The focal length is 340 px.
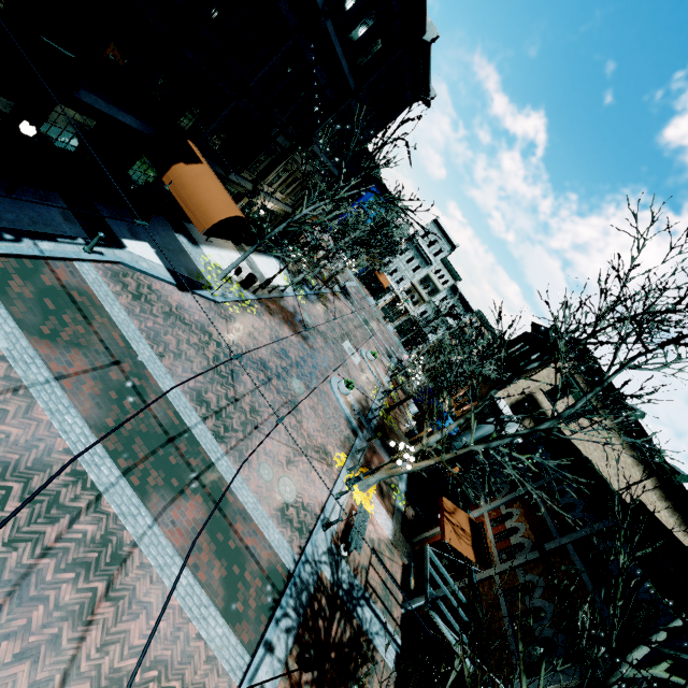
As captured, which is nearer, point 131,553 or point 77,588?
point 77,588

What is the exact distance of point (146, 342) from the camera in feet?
36.8

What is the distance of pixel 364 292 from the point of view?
50.4 metres

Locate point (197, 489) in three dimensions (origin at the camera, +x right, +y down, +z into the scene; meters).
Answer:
(-4.12, 4.09, 9.66)

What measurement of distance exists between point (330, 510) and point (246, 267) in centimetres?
1438

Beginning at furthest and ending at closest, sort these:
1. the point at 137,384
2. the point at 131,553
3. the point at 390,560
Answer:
1. the point at 390,560
2. the point at 137,384
3. the point at 131,553

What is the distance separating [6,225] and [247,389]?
876 cm

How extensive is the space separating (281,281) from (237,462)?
15.5 m

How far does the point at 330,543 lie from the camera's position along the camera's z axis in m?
12.7

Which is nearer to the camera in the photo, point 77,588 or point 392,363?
point 77,588

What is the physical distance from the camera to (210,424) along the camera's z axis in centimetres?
1145

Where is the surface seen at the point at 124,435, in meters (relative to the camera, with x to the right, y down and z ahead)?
(-5.64, 2.36, 8.83)

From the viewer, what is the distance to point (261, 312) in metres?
19.4

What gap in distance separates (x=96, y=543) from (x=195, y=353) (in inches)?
273

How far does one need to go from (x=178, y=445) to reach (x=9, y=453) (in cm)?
379

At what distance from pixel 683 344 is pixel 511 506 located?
31.9ft

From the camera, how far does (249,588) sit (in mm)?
9250

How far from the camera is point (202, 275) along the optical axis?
16.2 m

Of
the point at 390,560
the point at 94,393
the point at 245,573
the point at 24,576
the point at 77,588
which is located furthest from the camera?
the point at 390,560

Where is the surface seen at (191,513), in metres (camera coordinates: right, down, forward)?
(-4.03, 4.49, 9.12)

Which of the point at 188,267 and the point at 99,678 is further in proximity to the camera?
the point at 188,267

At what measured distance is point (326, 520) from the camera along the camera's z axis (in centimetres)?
1329

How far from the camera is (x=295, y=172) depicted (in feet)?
63.2
